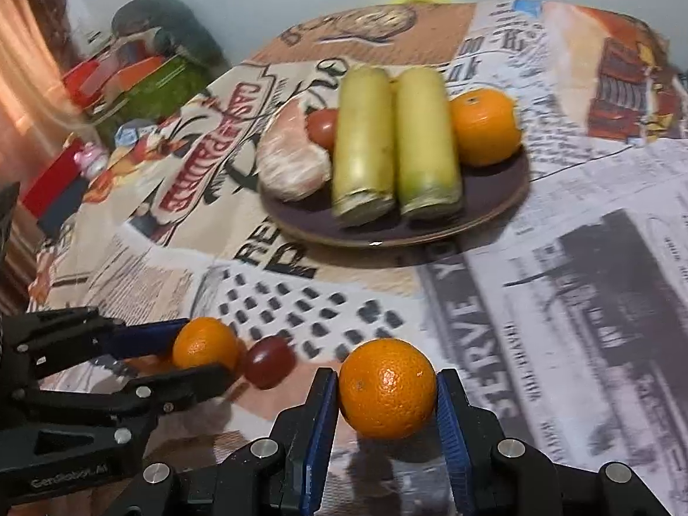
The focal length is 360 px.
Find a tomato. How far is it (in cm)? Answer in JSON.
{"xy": [271, 358], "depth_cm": 16.7}
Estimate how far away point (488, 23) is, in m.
0.39
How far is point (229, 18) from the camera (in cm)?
108.7
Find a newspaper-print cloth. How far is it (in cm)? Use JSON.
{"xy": [642, 318], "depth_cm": 15.2}
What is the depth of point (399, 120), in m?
0.21
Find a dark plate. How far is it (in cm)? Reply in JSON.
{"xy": [496, 189], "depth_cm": 21.5}
